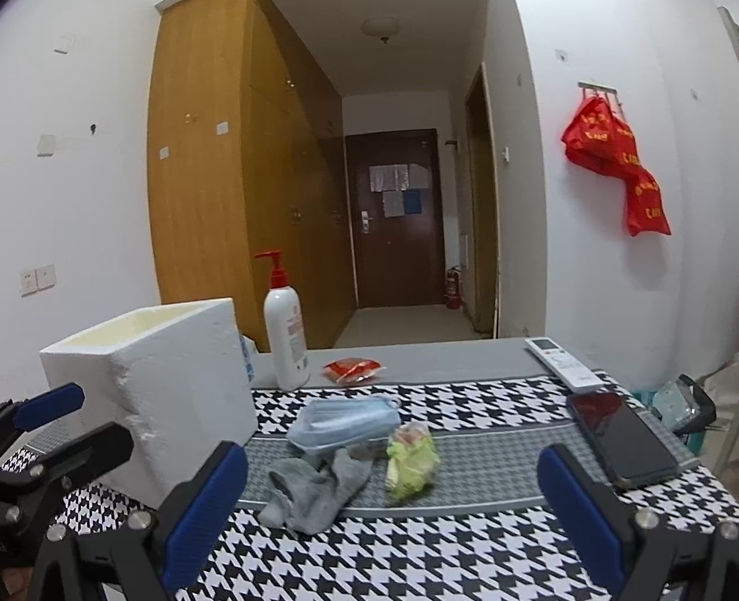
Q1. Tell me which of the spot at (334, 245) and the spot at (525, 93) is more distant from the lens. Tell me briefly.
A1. the spot at (334, 245)

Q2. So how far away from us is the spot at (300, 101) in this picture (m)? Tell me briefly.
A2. It's roughly 2.25 m from the lens.

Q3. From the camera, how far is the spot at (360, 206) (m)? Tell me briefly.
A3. Close to 3.92 m.

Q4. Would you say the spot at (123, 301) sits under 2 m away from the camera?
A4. Yes

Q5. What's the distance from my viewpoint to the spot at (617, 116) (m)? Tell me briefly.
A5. Looks like 1.07 m.

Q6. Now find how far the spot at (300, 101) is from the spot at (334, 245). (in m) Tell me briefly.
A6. The distance is about 1.37 m.

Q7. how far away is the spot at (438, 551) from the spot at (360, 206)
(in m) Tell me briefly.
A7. I'd say 3.93 m.

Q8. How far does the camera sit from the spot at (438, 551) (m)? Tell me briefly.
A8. It's roughly 0.20 m from the lens.

